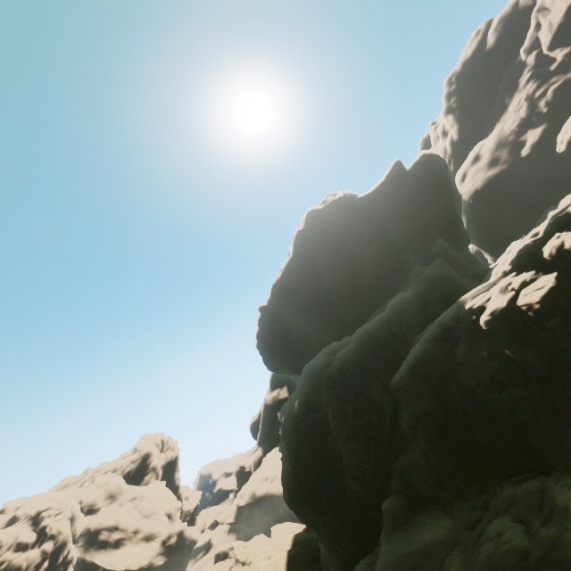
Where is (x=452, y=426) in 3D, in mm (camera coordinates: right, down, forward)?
(11673, 9805, 19922)

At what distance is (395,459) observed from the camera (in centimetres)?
2577

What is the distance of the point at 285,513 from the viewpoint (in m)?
76.3

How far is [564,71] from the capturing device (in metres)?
57.6

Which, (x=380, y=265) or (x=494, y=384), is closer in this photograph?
(x=494, y=384)

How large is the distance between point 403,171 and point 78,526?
10378 cm

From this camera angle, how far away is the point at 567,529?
11.9 m

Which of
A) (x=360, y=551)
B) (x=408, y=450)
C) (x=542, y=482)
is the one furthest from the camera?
(x=360, y=551)

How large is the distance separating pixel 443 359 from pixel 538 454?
6.84 metres

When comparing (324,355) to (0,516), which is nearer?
(324,355)

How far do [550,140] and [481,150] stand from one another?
18399 millimetres

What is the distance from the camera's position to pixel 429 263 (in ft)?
129

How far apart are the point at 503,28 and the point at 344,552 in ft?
379

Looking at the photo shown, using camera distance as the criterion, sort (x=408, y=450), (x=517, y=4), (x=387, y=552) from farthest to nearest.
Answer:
(x=517, y=4), (x=408, y=450), (x=387, y=552)

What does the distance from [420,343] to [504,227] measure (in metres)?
73.4

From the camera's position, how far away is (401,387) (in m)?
24.4

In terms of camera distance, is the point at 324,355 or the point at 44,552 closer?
the point at 324,355

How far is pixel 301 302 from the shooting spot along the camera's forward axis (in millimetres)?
47156

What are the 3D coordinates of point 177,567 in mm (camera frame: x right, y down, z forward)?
(-28077, 73747, 74562)

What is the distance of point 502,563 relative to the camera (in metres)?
13.4

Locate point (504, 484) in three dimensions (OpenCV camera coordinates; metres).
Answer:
(13.01, 11.84, 16.95)

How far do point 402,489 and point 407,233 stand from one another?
3566 centimetres

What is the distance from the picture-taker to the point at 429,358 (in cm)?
2128
